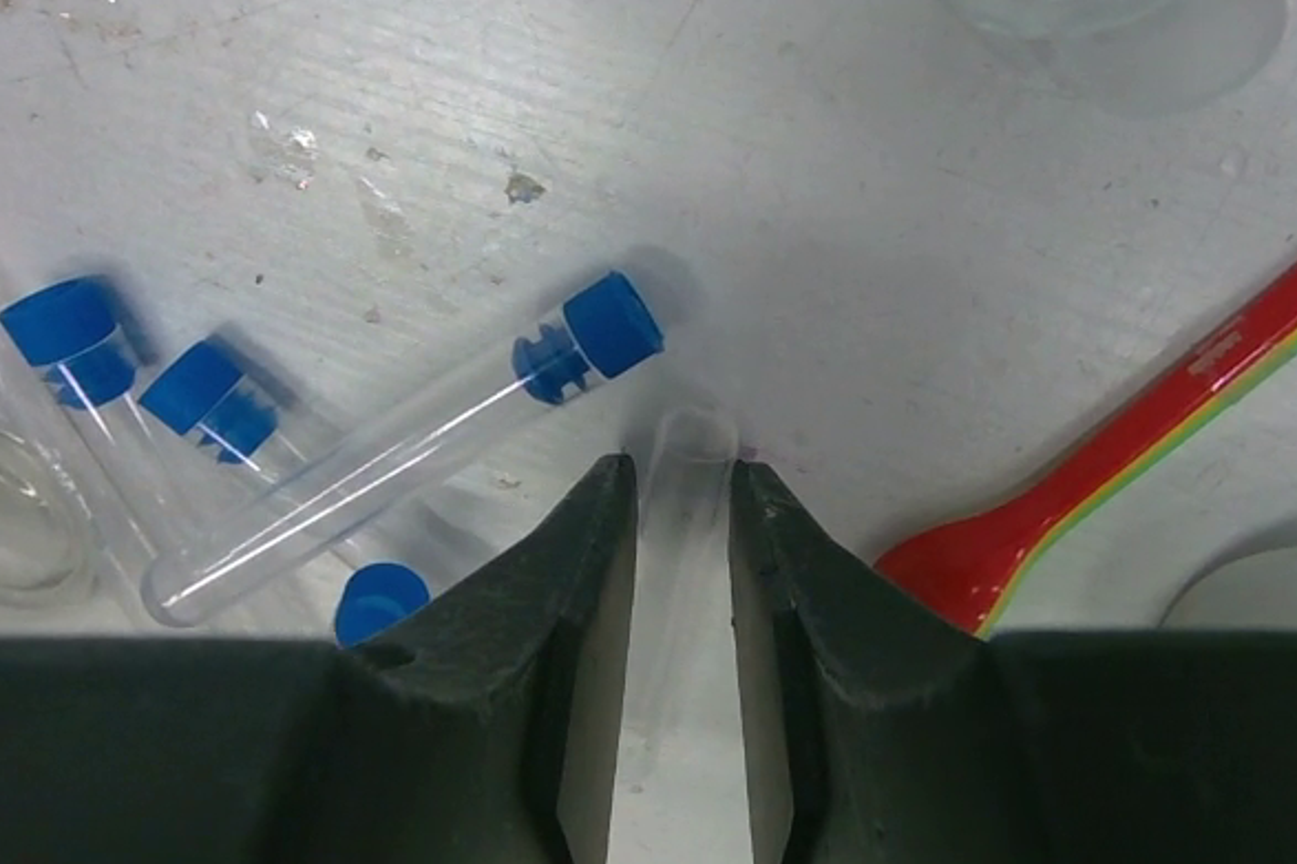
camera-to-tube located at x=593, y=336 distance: 13 cm.
